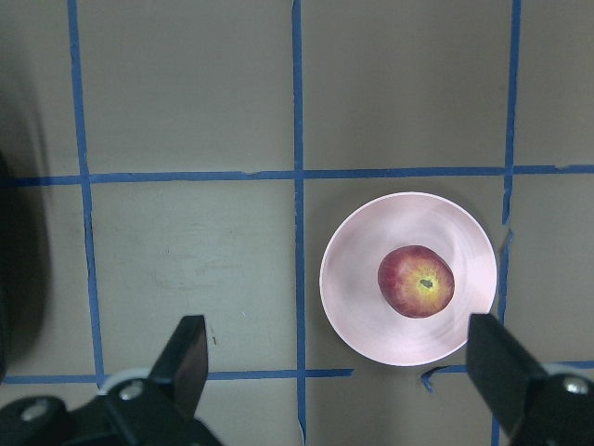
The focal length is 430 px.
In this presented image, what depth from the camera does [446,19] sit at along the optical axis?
0.47 m

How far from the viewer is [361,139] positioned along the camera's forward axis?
1.597ft

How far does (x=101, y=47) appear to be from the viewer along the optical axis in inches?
18.38

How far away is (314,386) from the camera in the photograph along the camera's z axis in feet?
1.71

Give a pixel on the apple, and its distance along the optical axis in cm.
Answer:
[416, 281], 43.2 cm

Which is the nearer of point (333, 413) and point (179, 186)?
point (179, 186)

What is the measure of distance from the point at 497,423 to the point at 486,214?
261mm

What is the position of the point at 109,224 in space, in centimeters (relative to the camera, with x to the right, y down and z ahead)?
(-22.0, 0.3, 49.0)

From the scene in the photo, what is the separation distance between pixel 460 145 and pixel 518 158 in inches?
2.71

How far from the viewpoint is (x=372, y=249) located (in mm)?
497

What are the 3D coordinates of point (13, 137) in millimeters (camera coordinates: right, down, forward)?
(-320, -92, 476)

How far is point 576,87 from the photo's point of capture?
1.594 feet

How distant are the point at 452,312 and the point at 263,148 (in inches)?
11.39

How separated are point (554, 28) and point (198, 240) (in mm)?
462

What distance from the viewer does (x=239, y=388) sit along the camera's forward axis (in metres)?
0.52

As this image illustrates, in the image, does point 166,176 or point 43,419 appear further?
point 166,176

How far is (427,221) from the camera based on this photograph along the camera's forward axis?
1.616 feet

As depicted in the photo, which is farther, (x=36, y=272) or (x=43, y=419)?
(x=36, y=272)

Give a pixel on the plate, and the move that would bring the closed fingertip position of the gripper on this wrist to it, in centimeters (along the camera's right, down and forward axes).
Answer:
[353,297], offset (4.5, 5.0, 34.3)
